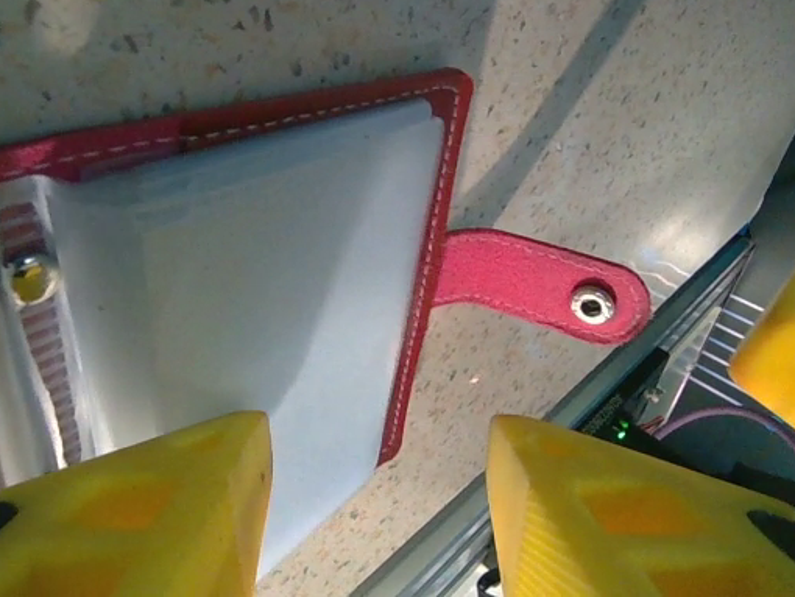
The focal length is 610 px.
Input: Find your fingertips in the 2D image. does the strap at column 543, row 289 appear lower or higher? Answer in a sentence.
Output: In the 2D image, the strap at column 543, row 289 appears higher than the fingertips.
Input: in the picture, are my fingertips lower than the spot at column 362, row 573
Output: No.
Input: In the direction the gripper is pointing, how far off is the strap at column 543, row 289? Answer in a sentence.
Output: The fingertips would draw even with the strap at column 543, row 289 after a forward move of 2.1 in.
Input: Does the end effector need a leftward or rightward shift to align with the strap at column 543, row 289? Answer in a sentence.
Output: The strap at column 543, row 289 is positioned to the gripper's right.
